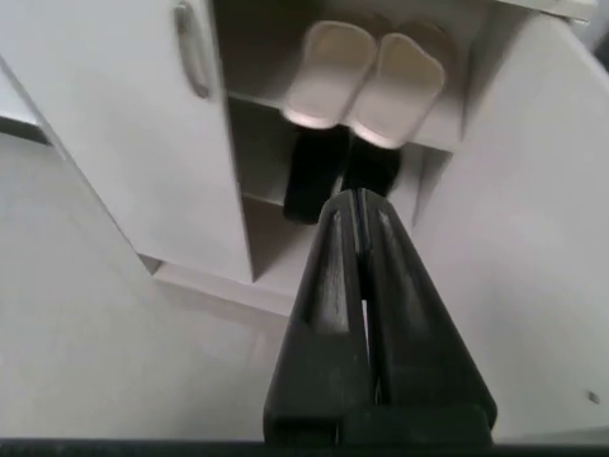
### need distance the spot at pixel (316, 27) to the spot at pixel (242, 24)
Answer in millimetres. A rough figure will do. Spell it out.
One hundred one millimetres.

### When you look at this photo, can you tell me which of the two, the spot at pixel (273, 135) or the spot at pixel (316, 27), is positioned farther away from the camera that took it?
The spot at pixel (273, 135).

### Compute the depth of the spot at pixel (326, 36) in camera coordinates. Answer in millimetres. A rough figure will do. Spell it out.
Five hundred nineteen millimetres.

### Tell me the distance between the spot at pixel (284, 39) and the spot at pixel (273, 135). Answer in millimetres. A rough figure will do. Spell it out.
Two hundred forty-one millimetres.

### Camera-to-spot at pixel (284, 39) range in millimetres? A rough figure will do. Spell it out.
Five hundred thirty-eight millimetres.

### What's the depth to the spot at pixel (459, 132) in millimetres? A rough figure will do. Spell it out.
Four hundred ninety-nine millimetres.

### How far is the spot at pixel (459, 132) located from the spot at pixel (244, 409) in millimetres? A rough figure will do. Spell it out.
Six hundred forty-five millimetres.

